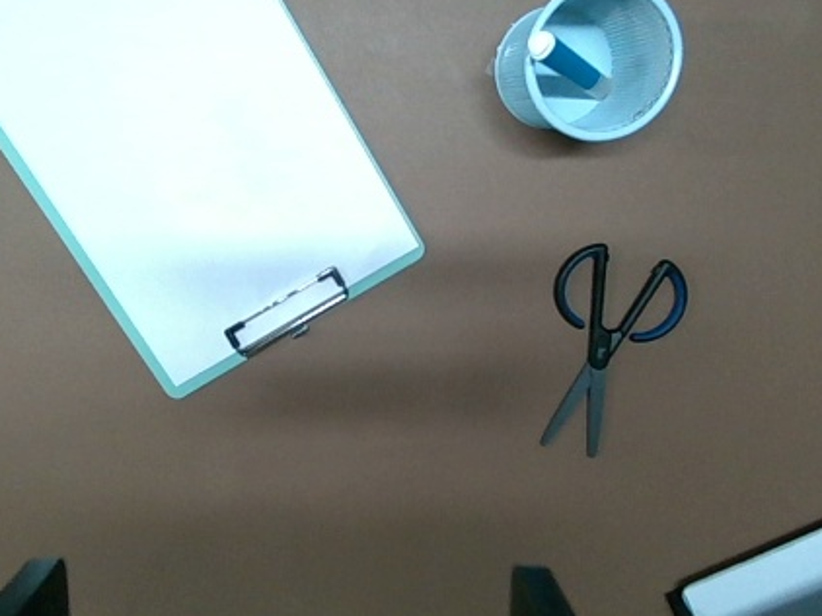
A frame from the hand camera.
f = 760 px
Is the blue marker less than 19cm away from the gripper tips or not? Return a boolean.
False
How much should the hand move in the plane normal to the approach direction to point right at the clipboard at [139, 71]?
Left: 12.8cm and up: 18.1cm.
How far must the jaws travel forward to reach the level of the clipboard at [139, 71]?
37.8cm.
